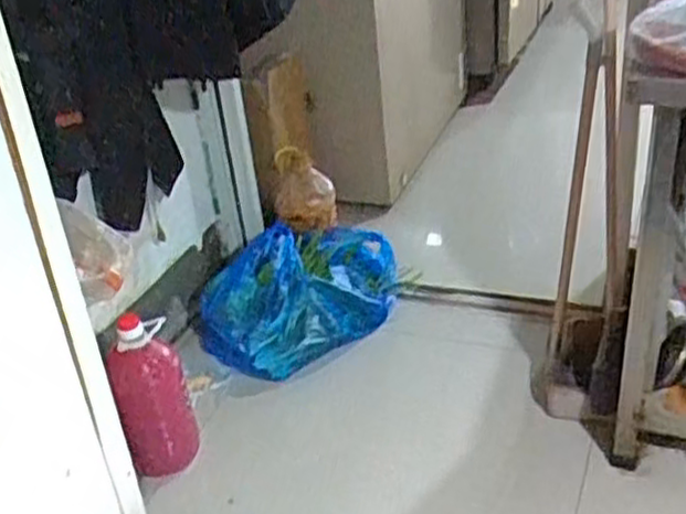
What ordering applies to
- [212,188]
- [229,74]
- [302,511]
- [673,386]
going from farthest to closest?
[212,188], [229,74], [302,511], [673,386]

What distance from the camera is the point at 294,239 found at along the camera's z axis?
81.50 inches

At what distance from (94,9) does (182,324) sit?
33.33 inches

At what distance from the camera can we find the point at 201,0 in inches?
63.91

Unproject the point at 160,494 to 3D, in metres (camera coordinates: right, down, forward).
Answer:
(-0.354, 0.462, 1.616)

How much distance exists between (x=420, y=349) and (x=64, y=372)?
1.44 m

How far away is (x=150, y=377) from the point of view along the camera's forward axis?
62.50 inches

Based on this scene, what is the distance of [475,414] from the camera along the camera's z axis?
5.760ft

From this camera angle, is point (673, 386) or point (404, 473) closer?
point (673, 386)

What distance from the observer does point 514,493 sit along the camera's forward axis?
5.330 feet

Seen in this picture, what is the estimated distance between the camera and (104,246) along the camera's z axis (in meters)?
1.52

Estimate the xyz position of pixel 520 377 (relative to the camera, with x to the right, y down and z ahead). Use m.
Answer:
(0.387, 0.263, 1.826)

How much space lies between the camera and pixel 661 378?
1.48 meters

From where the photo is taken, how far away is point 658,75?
1.14 metres

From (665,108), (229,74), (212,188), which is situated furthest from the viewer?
(212,188)

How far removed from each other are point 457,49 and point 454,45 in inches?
1.81

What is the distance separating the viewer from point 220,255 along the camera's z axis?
220.1 centimetres

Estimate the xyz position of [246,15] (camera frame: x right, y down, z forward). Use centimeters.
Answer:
(-21.1, -52.9, 183.1)

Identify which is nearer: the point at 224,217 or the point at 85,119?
the point at 85,119

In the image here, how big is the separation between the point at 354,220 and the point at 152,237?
30.94 inches

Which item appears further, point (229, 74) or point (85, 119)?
point (229, 74)

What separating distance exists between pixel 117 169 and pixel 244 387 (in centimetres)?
54.4

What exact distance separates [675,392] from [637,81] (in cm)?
61.1
